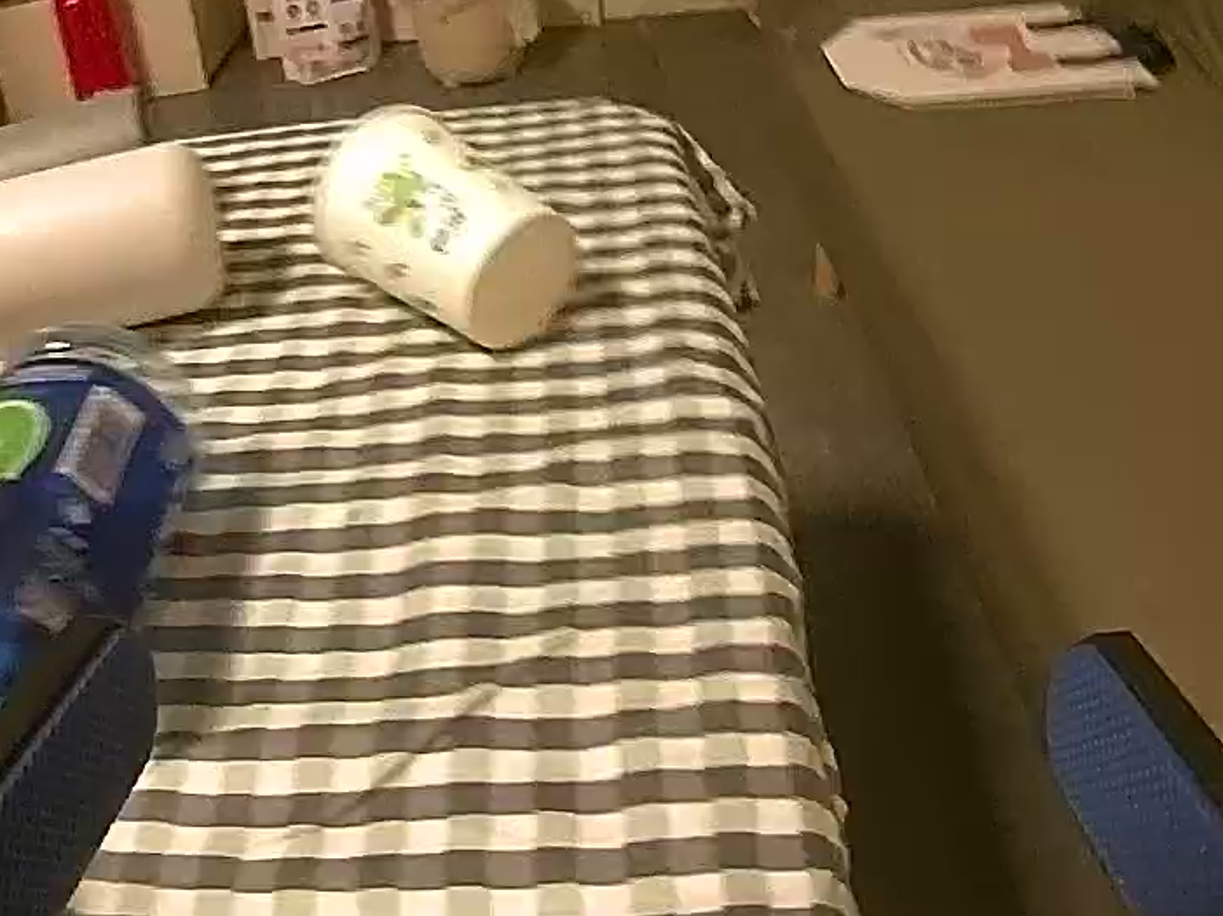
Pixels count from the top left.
Relative to the camera, the white cup located at (417, 213) sits at a depth of 36.5 cm.
Side to side, the width of the white cup located at (417, 213) is about 5.5 cm.
In real life, the white cup located at (417, 213) is about 10.1 cm long.
The 3D distance between the blue plastic bottle located at (68, 482) and the white cup located at (417, 213) comes to 15.9 cm.
